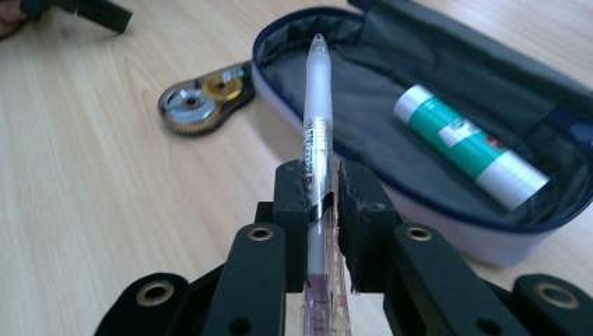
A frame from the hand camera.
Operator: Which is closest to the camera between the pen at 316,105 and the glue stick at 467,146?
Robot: the pen
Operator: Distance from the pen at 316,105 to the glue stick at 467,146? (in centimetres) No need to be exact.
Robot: 11 cm
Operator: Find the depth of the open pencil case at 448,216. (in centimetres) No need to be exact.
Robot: 15 cm
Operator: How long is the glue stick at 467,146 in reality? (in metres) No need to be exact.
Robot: 0.09 m
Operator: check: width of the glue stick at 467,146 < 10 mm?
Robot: no
